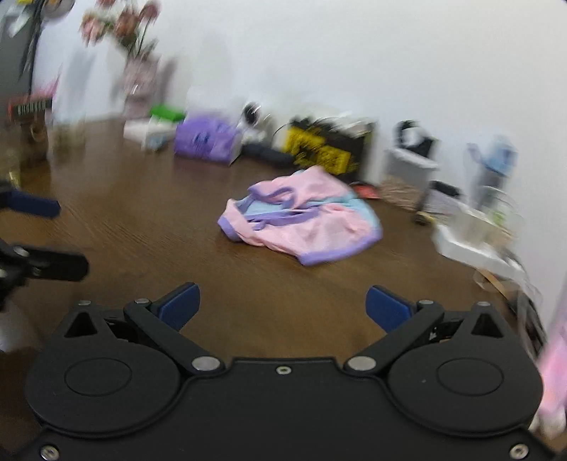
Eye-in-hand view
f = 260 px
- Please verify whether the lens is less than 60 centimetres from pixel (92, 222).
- Yes
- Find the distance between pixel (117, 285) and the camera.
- 21.2 centimetres
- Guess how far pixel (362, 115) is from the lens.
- 59.8 centimetres
